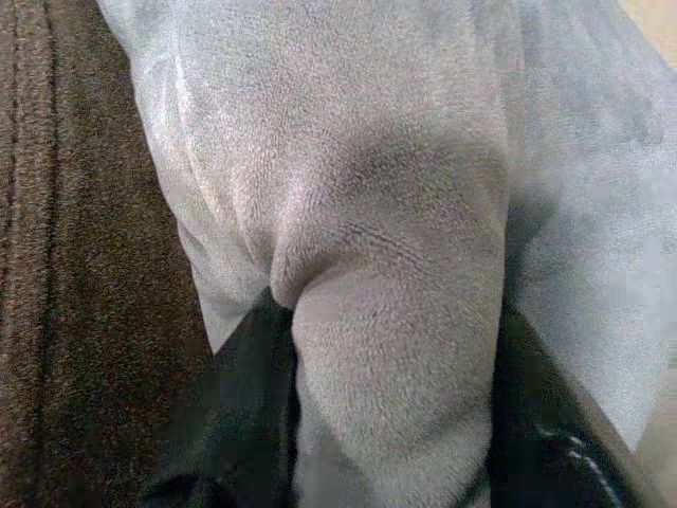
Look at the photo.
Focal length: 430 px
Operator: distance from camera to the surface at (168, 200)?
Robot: 4.0 inches.
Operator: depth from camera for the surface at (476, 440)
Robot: 2.5 inches.
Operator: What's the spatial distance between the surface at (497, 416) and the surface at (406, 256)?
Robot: 1.1 inches.
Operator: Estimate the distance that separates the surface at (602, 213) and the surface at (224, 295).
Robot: 3.7 inches.
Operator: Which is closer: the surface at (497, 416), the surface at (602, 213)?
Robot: The surface at (497, 416).
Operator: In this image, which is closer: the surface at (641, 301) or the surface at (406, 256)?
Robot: The surface at (406, 256).
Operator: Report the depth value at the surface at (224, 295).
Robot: 4.1 inches.
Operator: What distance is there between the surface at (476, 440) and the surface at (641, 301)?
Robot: 2.7 inches.
